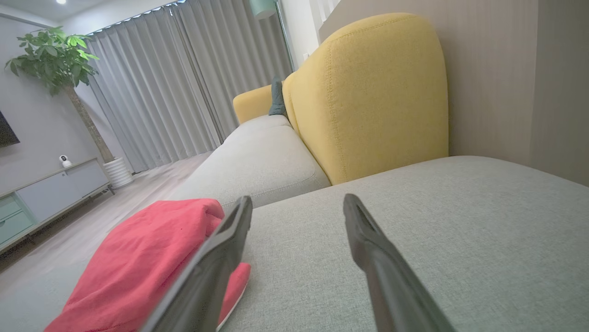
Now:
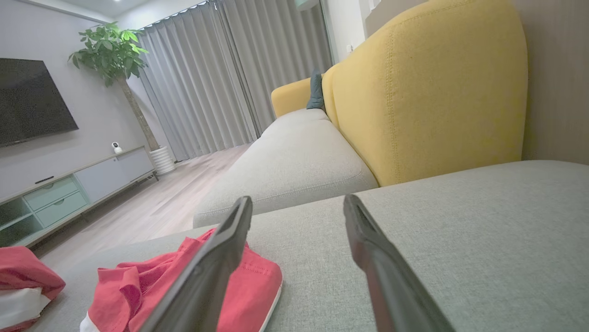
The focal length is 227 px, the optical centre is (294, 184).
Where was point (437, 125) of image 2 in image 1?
[374, 129]
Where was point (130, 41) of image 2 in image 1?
[78, 47]
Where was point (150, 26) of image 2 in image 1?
[99, 31]
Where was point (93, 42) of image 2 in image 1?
[34, 48]
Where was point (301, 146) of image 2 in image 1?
[260, 152]
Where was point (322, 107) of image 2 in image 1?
[284, 113]
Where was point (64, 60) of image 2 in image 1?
[2, 67]
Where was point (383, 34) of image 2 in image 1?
[322, 49]
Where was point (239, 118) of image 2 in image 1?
[201, 125]
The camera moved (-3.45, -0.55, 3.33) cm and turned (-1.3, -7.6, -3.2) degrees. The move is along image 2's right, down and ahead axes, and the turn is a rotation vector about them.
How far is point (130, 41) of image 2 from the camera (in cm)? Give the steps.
Same point in image 1: (78, 47)
Lens distortion: too large to triangulate
Estimated depth ~ 289.2 cm
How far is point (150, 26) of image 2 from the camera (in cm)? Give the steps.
Same point in image 1: (99, 31)
Lens distortion: too large to triangulate
Estimated depth ~ 327.2 cm
